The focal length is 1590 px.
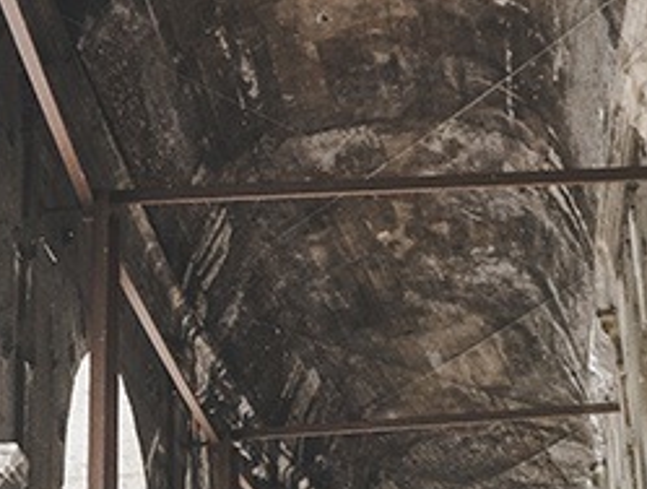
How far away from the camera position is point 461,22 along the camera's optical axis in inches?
448

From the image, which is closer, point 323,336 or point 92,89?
point 92,89

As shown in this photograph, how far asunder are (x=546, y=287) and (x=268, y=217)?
317 cm

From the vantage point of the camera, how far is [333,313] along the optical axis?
608 inches

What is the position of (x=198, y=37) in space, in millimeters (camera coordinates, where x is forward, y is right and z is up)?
(10714, -836, 1387)

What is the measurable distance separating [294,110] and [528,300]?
4251mm

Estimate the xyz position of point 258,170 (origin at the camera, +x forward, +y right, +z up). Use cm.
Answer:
(1261, -51, 59)

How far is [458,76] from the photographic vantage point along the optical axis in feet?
39.8

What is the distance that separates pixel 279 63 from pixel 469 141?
198 centimetres

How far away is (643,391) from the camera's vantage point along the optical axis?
1027 centimetres

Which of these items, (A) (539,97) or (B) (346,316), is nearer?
(A) (539,97)

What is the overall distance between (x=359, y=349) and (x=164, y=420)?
502cm

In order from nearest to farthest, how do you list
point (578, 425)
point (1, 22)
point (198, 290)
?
point (1, 22) → point (198, 290) → point (578, 425)

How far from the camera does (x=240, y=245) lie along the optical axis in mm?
13029

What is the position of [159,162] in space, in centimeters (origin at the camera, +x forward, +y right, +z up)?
(1110, -114, 57)

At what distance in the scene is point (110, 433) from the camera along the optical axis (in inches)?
313

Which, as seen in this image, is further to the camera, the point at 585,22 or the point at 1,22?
the point at 585,22

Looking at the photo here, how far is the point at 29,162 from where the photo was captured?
8483mm

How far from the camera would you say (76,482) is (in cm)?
986

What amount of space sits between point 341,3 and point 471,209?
344 cm

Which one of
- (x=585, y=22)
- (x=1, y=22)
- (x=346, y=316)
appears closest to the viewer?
(x=1, y=22)

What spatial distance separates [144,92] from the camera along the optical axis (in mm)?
10477

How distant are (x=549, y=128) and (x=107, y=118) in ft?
12.3
